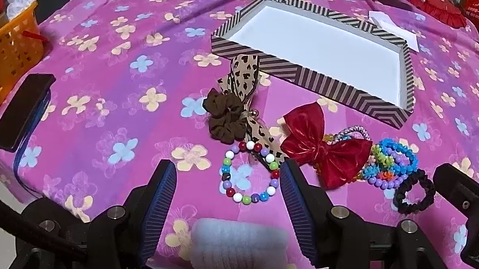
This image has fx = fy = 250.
**Which side of the frame, left or right, holds the black scrunchie at column 417, row 176?
[A] right
[B] left**
A

**If the brown scrunchie at column 226, row 124 is towed to the left on screen, is it being pulled toward the black scrunchie at column 417, row 176?
[A] yes
[B] no**
B

